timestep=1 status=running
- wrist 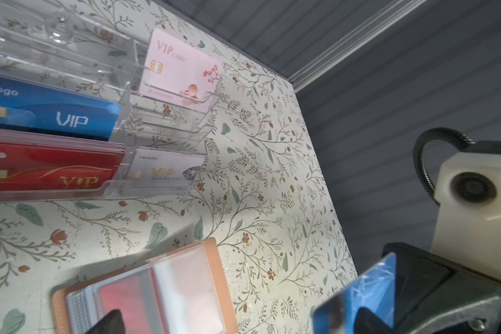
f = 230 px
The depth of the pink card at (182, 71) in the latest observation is 24.3 cm.
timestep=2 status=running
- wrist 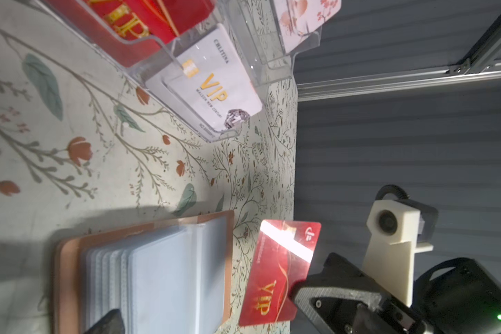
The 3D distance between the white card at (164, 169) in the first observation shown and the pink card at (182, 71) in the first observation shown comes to 10.0 cm.
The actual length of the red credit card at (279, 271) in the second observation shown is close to 8.4 cm.
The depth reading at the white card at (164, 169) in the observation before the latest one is 26.1 cm.
